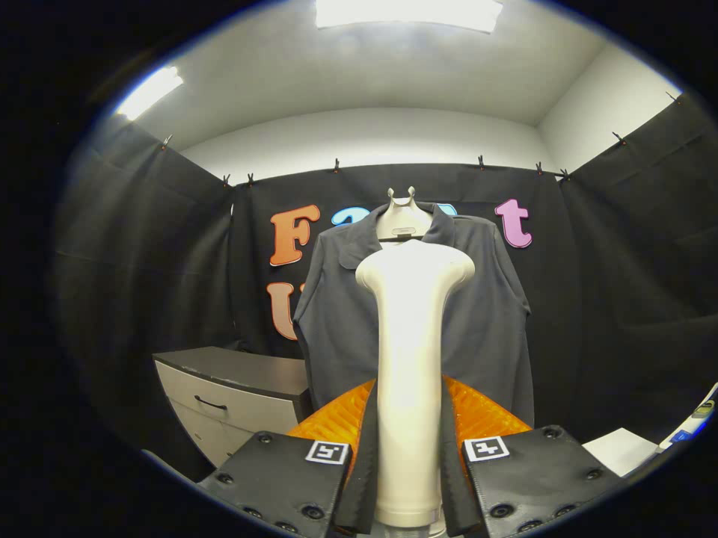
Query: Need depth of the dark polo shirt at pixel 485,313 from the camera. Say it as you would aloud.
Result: forty-one centimetres
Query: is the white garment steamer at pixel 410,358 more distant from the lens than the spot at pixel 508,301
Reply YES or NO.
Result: NO
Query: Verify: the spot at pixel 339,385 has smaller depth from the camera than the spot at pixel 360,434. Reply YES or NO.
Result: NO
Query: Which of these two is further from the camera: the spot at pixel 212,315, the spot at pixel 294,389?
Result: the spot at pixel 212,315
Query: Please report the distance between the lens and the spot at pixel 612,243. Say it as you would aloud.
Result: sixty-eight centimetres
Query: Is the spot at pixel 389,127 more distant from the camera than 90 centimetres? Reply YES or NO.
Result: YES
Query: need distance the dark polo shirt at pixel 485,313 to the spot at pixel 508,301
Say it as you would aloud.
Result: five centimetres
